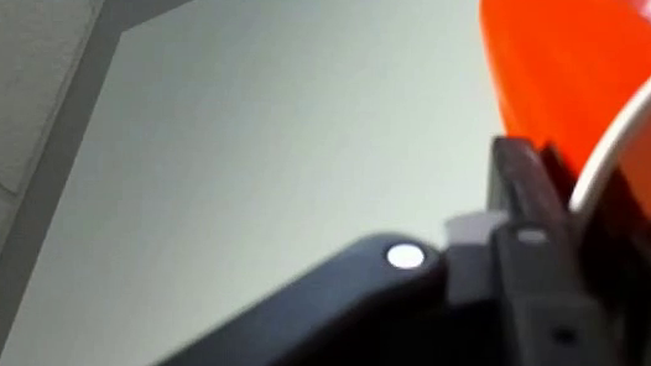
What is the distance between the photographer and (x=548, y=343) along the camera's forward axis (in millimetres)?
96

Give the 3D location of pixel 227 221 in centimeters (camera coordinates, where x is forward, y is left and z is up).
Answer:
(96.5, 10.2, -4.0)

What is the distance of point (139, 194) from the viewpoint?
107.5cm

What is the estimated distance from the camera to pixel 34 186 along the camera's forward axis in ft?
5.483

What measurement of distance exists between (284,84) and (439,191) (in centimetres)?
27.8

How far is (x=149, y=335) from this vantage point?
3.090ft

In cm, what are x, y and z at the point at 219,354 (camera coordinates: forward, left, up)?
(10.3, 1.2, -1.9)

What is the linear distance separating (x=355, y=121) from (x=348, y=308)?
2.720 feet

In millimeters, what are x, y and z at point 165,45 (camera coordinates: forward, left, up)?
(1206, 212, 184)

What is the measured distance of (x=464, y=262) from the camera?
0.428ft

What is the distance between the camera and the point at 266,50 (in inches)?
42.39

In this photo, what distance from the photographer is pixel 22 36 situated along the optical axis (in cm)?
172.4

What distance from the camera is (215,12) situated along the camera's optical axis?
1.173m

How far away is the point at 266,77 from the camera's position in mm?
1050
